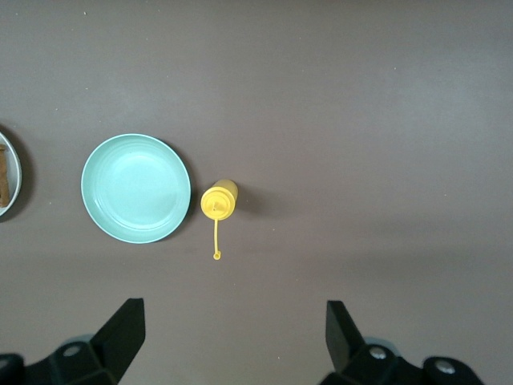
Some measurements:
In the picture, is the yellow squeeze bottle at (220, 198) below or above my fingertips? In the picture, the yellow squeeze bottle at (220, 198) is above the fingertips.
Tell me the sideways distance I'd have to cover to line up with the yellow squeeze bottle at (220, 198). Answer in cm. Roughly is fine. From here, 4 cm to the left.
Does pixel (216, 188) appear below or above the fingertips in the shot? In the shot, pixel (216, 188) is above the fingertips.
